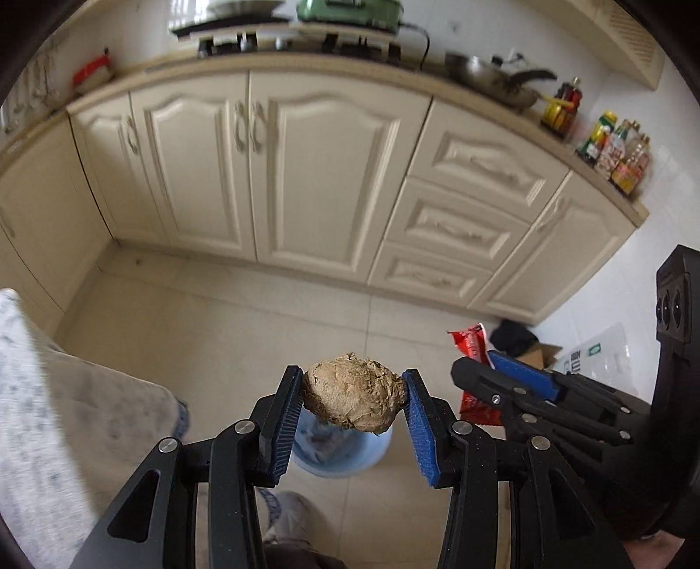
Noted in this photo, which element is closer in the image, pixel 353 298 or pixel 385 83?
pixel 385 83

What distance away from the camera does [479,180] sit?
65.7 centimetres

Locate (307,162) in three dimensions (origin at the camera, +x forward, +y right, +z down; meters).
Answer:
(0.695, -0.125, -0.410)

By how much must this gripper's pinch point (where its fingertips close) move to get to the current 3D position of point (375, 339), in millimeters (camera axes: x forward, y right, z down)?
(898, 83, 72)

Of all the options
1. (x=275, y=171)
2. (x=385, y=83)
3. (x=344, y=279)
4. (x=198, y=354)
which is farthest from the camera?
(x=344, y=279)

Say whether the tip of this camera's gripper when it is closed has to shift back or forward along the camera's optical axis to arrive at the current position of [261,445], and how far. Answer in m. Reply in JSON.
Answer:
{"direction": "back", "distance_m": 0.055}

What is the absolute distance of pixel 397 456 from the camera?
792 mm

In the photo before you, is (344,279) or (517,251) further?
(344,279)

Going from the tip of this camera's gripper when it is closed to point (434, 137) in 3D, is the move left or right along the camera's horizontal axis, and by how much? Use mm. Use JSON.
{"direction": "right", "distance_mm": 204}

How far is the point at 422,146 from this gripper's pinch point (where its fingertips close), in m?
0.682

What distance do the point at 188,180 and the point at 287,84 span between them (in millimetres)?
481

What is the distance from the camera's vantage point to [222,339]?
900 mm

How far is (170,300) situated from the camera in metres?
0.933

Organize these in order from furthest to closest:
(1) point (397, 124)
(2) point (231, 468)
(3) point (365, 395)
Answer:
(1) point (397, 124), (3) point (365, 395), (2) point (231, 468)

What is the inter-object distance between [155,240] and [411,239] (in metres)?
1.088

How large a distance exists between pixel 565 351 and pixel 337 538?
1.128 meters

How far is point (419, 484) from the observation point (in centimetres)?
74.6

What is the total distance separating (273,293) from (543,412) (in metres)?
1.016

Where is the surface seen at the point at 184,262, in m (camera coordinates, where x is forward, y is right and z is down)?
(1.038, -0.719, -0.203)

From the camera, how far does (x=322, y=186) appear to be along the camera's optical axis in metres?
0.758

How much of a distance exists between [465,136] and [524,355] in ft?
2.878

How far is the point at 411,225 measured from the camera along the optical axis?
829mm

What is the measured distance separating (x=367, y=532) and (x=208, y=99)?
4.288ft

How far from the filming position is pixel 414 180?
0.702m

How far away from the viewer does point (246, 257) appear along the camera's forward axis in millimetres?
1053

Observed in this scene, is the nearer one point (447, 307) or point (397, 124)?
point (397, 124)

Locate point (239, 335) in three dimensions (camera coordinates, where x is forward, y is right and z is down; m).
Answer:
(0.926, -0.394, 0.086)
